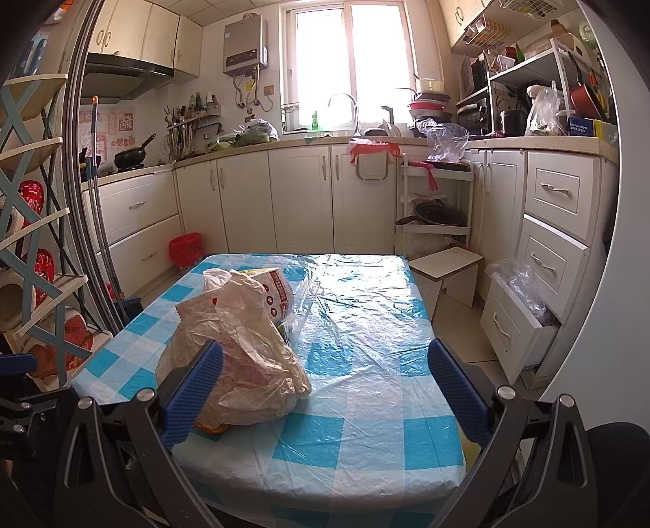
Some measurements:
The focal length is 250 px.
Looking at this photo, what's the depth of the spot at pixel x=217, y=124 (cm)? Answer in a sentence.
It's 169.4 cm away.
From the camera's point of view, which is nearer: the spot at pixel x=332, y=284 or the spot at pixel x=139, y=176? Tell me briefly.
The spot at pixel x=332, y=284, by the look of it.
How far is the spot at pixel x=438, y=446 from me, looking through this camera (cm)? Answer in a sentence.
It's roughly 16.2 cm from the lens.
Compute the depth of the spot at pixel x=300, y=69 in camera coordinates. Answer in cm. Tell me briefly.
Close to 155.1 cm.
In this image, is the spot at pixel x=382, y=429 over 28 cm away from the camera? (yes/no)
no
Checking: how far is the spot at pixel x=145, y=119 from my camera right now (cm)? Answer in a sentence.
The depth is 144.6 cm.
